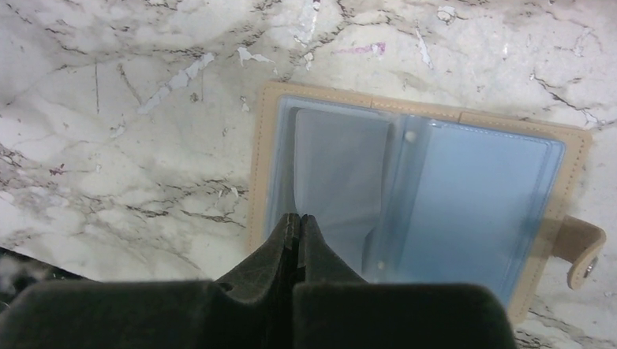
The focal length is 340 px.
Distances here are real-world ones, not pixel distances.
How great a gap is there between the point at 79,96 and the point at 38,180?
0.235ft

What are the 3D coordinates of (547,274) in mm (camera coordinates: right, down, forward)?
(124, 52, 173)

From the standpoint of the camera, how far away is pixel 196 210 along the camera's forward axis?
0.212m

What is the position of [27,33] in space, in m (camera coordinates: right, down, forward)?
(-0.170, -0.085, 0.208)

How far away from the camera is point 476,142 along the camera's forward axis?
0.533ft

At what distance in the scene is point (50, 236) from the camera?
245 mm

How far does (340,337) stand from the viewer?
0.029 metres

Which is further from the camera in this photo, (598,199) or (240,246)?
(240,246)

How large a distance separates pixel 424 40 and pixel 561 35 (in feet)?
0.190

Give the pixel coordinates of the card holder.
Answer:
(482, 202)

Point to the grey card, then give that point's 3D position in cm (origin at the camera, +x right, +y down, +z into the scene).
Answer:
[335, 169], at (1.4, -0.2, 17.6)

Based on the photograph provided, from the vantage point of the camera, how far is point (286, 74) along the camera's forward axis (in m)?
0.179

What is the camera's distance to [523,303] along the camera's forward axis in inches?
7.05

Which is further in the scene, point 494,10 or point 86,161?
point 86,161

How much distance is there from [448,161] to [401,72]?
49 millimetres

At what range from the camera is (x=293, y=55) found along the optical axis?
0.577 ft

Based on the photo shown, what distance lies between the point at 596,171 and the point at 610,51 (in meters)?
0.053

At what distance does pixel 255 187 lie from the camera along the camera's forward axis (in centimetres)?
19.8

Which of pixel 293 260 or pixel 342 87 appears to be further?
pixel 342 87
